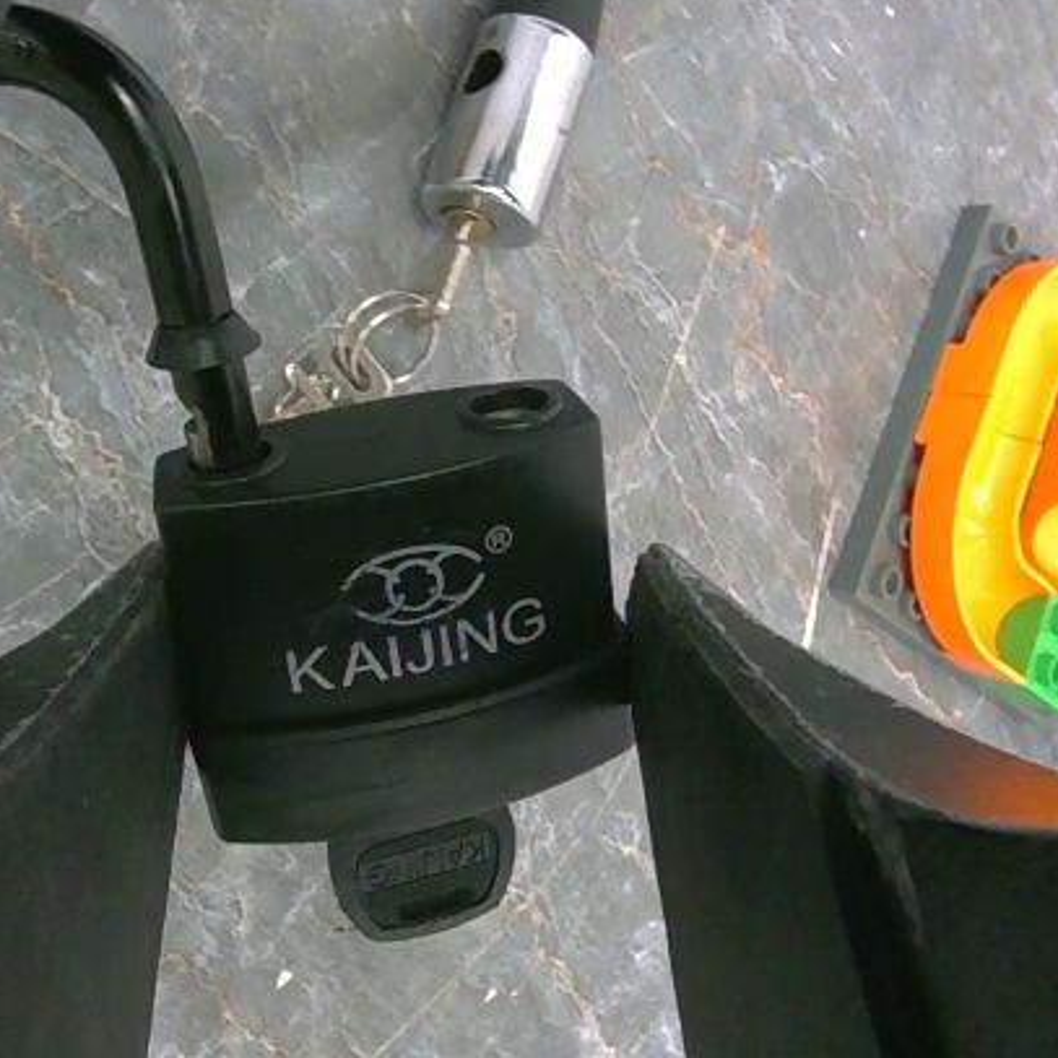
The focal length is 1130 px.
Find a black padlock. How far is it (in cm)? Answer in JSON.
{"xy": [399, 643], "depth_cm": 13.0}
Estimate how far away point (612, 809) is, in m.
0.277
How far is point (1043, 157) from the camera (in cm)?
36.6
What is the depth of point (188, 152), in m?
0.118
